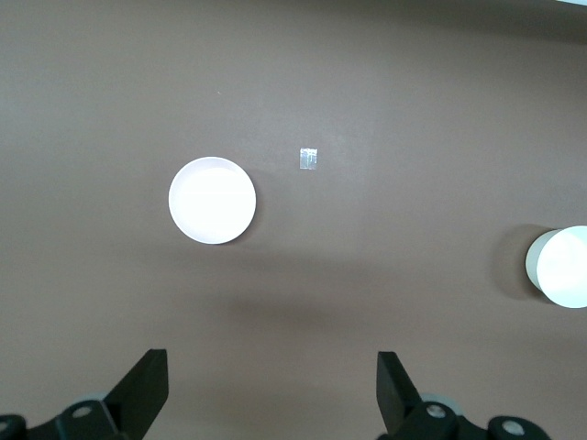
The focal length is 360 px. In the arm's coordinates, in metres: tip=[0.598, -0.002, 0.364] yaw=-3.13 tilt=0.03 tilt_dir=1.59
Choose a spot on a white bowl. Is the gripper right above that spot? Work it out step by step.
White bowl: pixel (213, 199)
Spot straight below the gripper: (289, 235)
Error right in the image ≈ -0.111 m
Error up in the image ≈ 0.056 m
Image right, in the arm's axes = (cos(yaw), sin(yaw)) = (cos(-3.13), sin(-3.13)) = (-1.000, -0.012)
Image up, in the arm's axes = (-sin(yaw), cos(yaw)) = (0.012, -1.000)
Move = error right × image right + error up × image up = -0.111 × (-1.000, -0.012) + 0.056 × (0.012, -1.000) = (0.112, -0.055) m
Goal = tip + move = (0.598, -0.002) + (0.112, -0.055) = (0.710, -0.057) m
Length of the move = √(0.112² + (-0.055)²) = 0.125 m
Lined up (within 0.02 m)? 0.125 ≥ 0.02, so no
